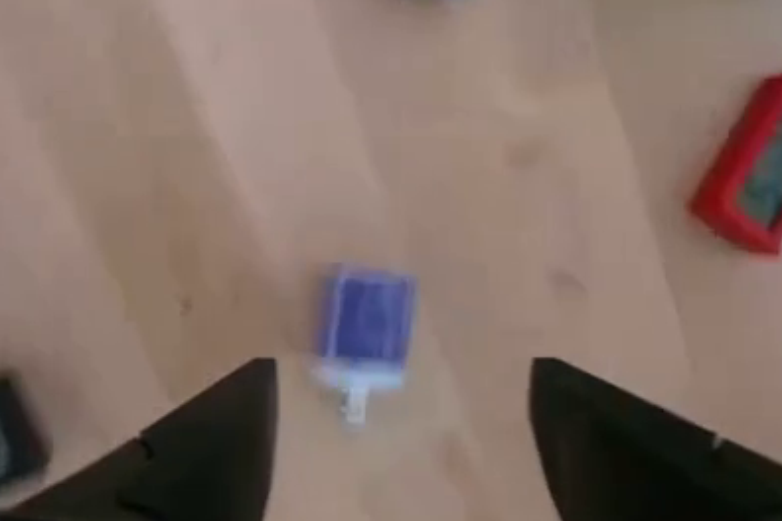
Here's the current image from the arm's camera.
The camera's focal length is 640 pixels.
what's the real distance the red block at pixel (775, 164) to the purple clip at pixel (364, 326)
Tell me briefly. Estimated: 0.176 m.
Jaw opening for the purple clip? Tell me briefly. I'd say 0.033 m.
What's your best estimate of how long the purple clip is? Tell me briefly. About 0.054 m.
